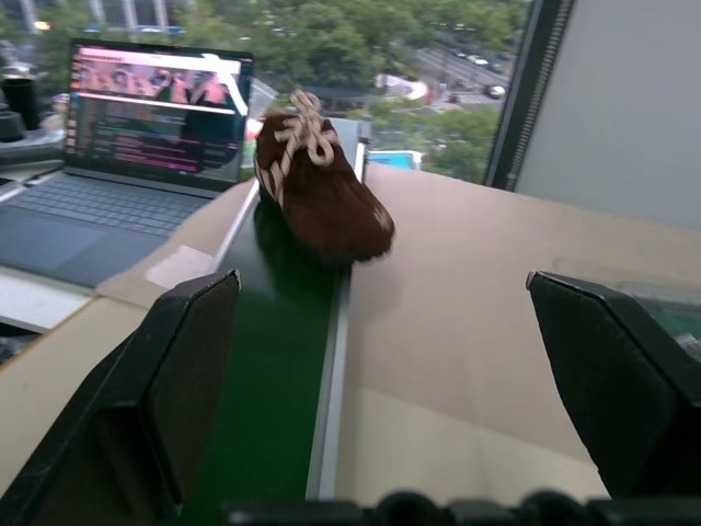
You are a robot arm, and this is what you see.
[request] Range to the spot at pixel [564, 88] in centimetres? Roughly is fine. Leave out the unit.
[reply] 75
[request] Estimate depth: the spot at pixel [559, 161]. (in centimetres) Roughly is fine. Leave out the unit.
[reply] 78
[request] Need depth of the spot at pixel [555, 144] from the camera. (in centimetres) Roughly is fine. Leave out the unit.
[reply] 78
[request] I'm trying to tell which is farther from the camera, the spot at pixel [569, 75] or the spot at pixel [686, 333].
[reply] spot at pixel [569, 75]
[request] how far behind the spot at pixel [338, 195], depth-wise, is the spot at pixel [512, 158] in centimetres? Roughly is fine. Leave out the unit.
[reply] 62
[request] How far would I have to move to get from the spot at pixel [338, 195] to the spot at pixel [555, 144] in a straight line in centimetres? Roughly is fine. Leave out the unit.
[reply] 63
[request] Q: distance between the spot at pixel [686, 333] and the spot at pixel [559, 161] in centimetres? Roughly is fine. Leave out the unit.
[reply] 53
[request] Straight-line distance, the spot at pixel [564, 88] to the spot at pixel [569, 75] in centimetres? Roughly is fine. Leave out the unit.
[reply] 2
